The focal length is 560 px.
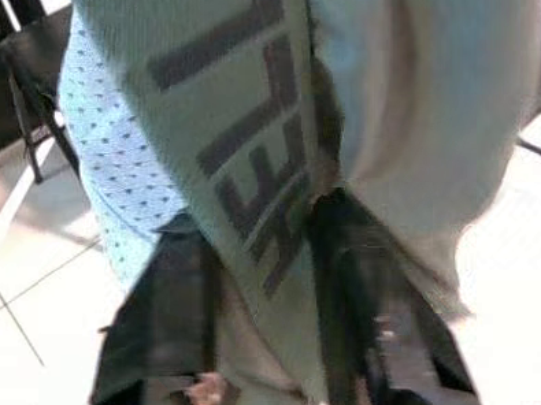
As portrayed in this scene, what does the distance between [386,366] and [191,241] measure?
1.19 inches

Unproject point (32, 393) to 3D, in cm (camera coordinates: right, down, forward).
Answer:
(-39.4, 31.6, 91.1)

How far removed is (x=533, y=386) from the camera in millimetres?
810

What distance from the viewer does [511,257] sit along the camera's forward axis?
3.111 ft

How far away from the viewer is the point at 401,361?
0.069m

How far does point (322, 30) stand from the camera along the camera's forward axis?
0.093 meters

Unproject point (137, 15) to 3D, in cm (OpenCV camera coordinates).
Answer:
(-1.7, -2.4, 6.9)

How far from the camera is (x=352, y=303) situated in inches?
2.99

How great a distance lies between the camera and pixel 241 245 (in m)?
0.086

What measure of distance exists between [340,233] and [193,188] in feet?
0.074

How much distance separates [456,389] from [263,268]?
0.115ft

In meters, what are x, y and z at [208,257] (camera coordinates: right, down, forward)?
(-0.009, 0.008, 0.081)

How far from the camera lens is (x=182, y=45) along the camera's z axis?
75 millimetres

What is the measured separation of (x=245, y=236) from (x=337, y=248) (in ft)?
0.046

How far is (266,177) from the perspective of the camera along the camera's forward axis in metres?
0.089

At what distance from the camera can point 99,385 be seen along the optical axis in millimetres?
71
